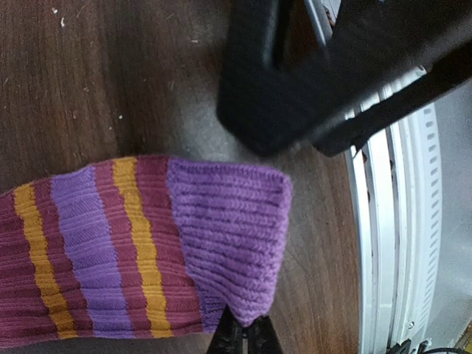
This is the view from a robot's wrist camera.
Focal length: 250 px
the sock located at 128,247 relative to gripper	Left by 48 mm, then up by 24 mm, then forward by 11 mm
